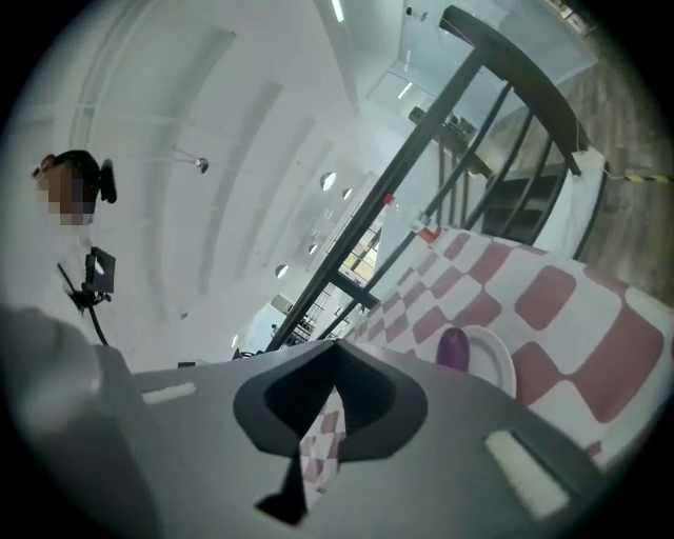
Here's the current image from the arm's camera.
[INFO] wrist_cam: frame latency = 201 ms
### Distance of the eggplant at column 453, row 347 relative to pixel column 441, row 213 (m)?
2.08 m

### Ranking the eggplant at column 453, row 347 and pixel column 441, row 213 by distance from the camera, which comes out farther?
pixel column 441, row 213

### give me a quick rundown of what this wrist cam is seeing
It's a tilted fisheye view of an indoor space with white walls and ceiling, and a table covered in a checkered cloth on the right. A purple object sits by a white plate on the cloth, with a dark railing behind it. A person with a blurred face is at the left, near a device on a stand.

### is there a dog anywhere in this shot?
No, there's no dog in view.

### I want to know how far pixel column 339, row 282 is from the camera. Give it in m.
0.77 m

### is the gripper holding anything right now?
No, there's nothing between the jaws, just the tablecloth showing through the gap.

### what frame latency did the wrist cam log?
It logged a frame latency of 201 ms.

